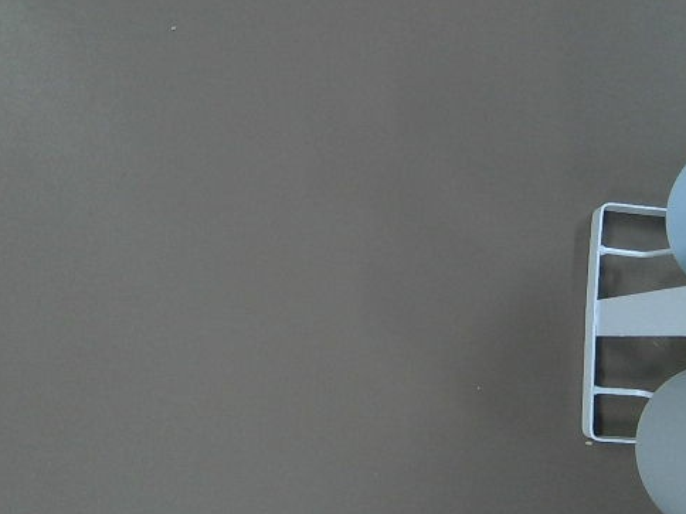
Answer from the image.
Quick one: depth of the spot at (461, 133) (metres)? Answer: 0.38
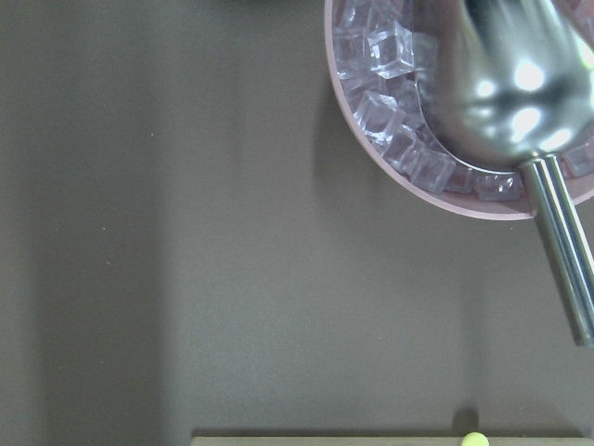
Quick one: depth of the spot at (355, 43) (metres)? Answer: 0.25
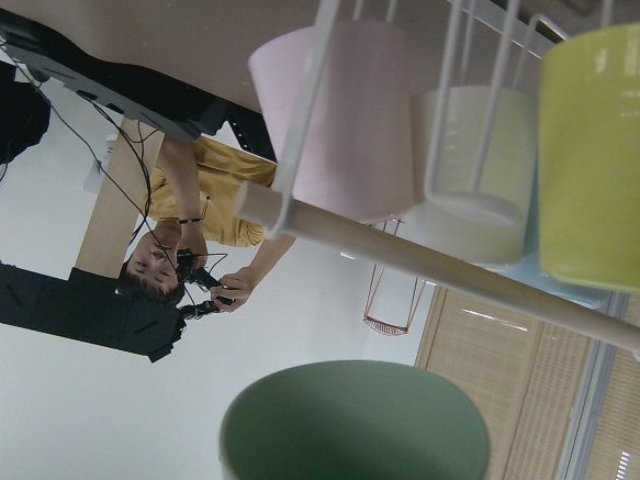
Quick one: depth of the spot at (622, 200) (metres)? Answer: 0.17
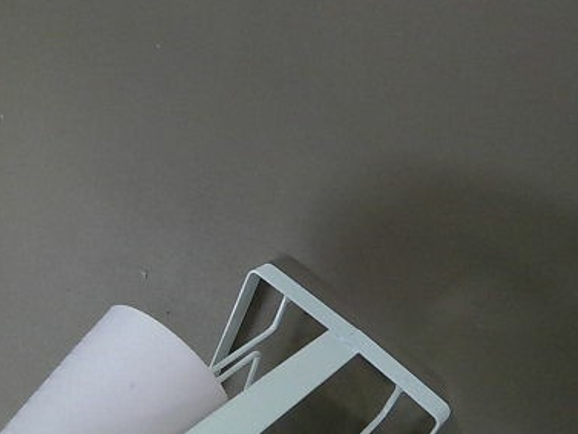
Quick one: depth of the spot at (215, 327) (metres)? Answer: 0.43
